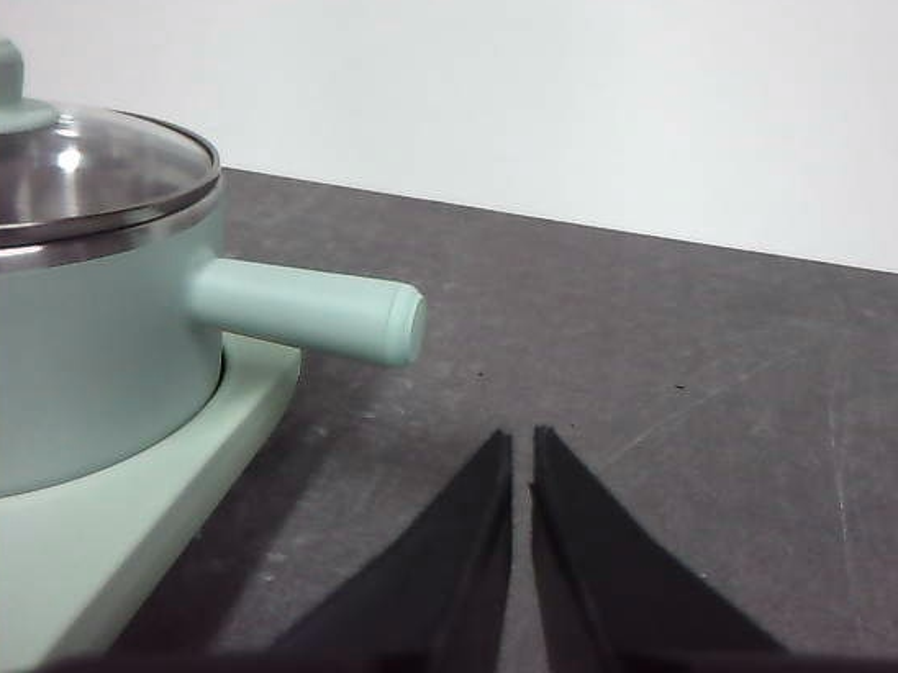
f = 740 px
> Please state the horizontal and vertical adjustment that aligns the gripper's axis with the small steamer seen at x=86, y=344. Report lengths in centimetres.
13.9 cm left and 3.4 cm down
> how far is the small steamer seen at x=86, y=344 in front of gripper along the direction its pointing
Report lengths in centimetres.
10.9 cm
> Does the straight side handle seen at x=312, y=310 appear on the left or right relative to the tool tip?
left
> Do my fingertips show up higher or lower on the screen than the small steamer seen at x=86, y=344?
lower
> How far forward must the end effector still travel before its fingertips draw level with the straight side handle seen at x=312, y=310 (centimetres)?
13.6 cm
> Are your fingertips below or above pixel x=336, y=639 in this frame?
above
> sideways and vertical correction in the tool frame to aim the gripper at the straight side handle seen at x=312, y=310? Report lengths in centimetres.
7.4 cm left and 3.3 cm down
